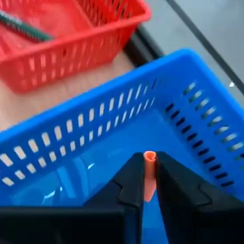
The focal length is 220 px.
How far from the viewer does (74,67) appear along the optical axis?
0.164 meters

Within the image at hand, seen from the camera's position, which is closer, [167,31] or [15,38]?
[15,38]

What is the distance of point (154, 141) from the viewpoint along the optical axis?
0.171m

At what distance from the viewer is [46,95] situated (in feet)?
0.563

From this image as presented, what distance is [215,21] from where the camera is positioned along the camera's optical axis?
1.608 m

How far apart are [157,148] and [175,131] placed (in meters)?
0.021

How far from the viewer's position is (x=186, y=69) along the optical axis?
0.144 metres

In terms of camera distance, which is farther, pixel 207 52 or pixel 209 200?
pixel 207 52

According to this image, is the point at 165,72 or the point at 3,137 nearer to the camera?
the point at 3,137

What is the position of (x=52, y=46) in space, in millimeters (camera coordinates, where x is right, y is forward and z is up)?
(-39, 124, 42)

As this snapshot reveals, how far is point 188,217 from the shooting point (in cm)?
6.2

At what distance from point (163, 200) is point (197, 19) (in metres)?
1.753

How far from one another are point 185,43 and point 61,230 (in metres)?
1.565

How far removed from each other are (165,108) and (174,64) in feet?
0.145

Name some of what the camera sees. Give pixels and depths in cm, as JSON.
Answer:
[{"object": "dark stick", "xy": [11, 22], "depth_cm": 18.3}, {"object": "small orange-pink eraser", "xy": [150, 161], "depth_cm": 10.0}, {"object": "blue bin", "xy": [201, 136], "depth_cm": 15.9}]

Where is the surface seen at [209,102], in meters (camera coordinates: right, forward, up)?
(0.057, 0.142, 0.013)

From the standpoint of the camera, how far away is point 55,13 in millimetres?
203

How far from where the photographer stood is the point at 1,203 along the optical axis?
4.85 inches
